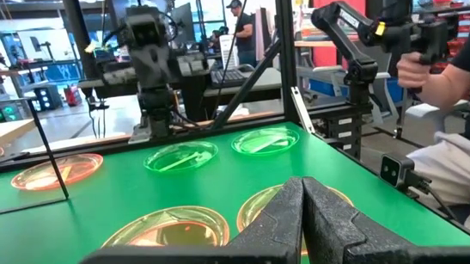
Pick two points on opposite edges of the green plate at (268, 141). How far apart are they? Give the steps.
Real size ~ 15.9 cm
Edge pixels: (232, 145), (298, 138)
Size in pixels = sqrt((298 - 232)**2 + (145 - 138)**2) = 66 px
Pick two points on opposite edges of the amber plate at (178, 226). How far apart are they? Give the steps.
Real size ~ 14.1 cm
Edge pixels: (124, 226), (227, 225)
Size in pixels = sqrt((227 - 124)**2 + (226 - 225)**2) = 103 px
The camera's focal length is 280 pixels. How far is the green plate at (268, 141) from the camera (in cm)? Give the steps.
Depth = focal length * real size / size in pixels = 280 * 15.9 / 66 = 67.5 cm
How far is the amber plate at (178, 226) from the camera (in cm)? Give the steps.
Depth = focal length * real size / size in pixels = 280 * 14.1 / 103 = 38.3 cm
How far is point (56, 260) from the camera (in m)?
0.346
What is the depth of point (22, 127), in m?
0.408
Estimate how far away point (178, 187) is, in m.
0.492
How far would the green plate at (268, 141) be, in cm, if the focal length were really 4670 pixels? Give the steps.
Depth = focal length * real size / size in pixels = 4670 * 15.9 / 66 = 1125.0 cm
